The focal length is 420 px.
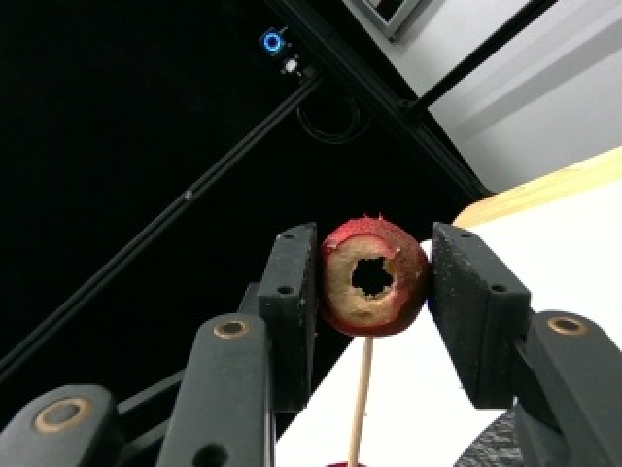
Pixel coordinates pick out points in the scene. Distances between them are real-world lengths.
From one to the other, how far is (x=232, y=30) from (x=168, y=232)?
2.478 ft

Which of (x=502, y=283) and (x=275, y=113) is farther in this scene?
(x=275, y=113)

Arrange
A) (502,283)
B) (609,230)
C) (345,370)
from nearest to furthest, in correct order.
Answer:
(502,283)
(609,230)
(345,370)

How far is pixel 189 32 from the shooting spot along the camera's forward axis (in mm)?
1438

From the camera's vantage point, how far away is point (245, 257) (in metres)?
1.39

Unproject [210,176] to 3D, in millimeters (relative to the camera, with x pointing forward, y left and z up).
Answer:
(1372, 317, 183)

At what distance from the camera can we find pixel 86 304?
1196mm

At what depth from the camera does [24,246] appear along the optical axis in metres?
1.20

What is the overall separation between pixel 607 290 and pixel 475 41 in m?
1.50

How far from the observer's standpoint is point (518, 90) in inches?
62.34

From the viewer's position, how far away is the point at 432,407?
32.2 cm

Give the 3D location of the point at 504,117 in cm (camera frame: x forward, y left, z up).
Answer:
(169.4, -80.2, 47.9)

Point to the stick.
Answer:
[362,399]

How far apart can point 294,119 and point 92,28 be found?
680 millimetres

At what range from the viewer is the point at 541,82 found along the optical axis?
4.923 ft

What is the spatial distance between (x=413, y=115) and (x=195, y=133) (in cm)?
77.5

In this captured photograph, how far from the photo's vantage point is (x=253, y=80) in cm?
149.7

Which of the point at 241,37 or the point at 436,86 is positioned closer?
the point at 436,86
